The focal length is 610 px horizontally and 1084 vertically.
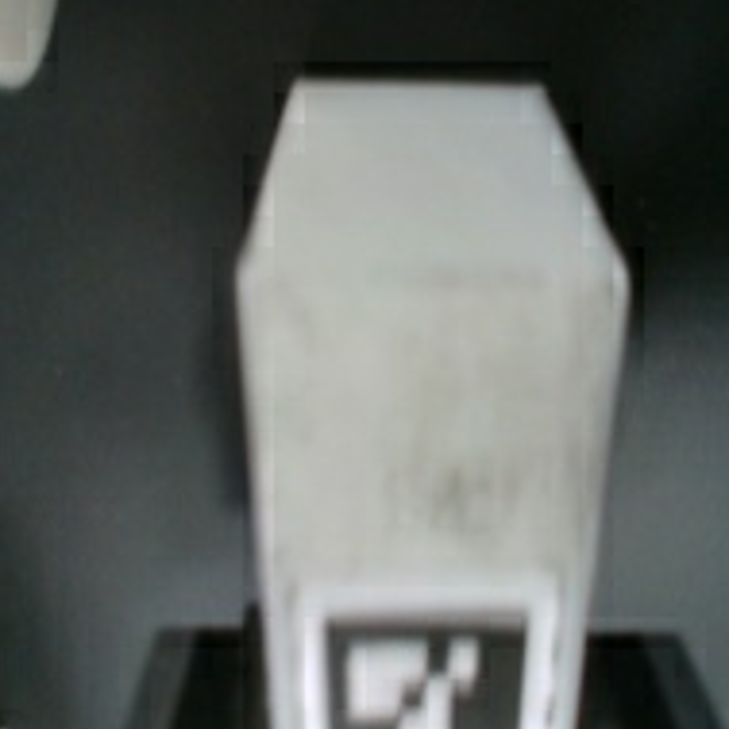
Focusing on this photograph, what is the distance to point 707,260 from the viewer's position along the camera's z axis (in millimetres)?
87

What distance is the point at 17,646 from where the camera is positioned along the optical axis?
0.104 m

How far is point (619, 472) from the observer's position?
9.7 cm

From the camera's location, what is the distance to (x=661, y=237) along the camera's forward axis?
0.085 metres

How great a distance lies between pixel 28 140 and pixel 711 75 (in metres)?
0.089

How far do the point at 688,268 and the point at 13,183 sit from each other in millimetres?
93

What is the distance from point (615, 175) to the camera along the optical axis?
0.271ft

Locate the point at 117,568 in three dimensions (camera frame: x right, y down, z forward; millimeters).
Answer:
(-40, 19, 100)

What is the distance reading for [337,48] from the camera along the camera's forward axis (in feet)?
0.253

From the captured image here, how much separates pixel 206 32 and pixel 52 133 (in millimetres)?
22

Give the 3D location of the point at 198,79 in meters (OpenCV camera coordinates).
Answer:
(-0.021, -0.021, 0.078)

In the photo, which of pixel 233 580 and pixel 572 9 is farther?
pixel 233 580

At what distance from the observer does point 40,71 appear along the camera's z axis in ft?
0.253

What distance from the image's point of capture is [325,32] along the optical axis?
0.076 metres

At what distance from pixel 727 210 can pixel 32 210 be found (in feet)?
0.312

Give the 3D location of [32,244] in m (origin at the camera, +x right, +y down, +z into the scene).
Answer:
(-0.045, -0.009, 0.084)

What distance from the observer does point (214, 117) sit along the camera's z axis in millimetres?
79

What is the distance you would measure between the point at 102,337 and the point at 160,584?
2.6 cm

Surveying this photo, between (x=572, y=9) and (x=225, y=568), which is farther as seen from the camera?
(x=225, y=568)
